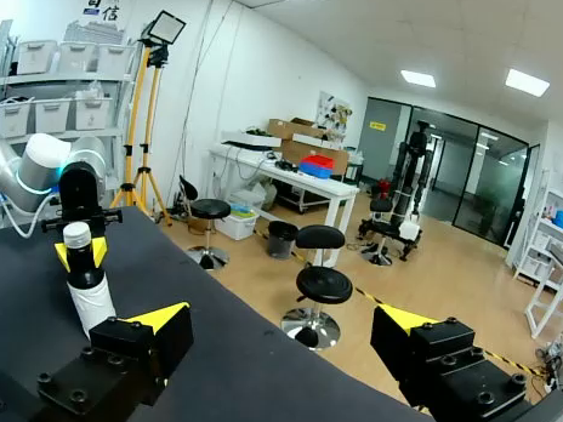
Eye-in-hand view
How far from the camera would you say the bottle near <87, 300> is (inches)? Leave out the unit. 10.1
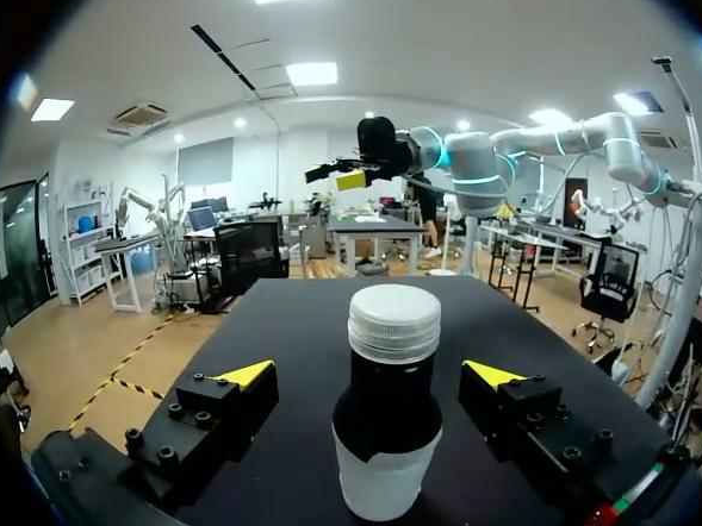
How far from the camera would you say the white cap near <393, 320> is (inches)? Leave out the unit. 3.8
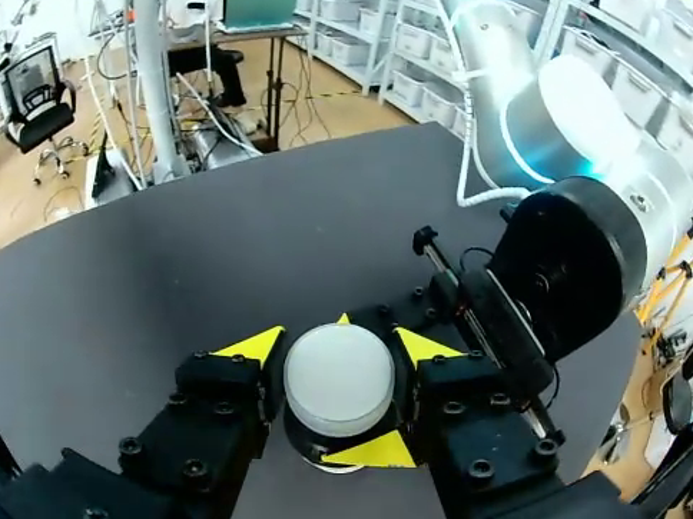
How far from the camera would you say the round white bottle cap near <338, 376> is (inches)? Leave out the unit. 3.6
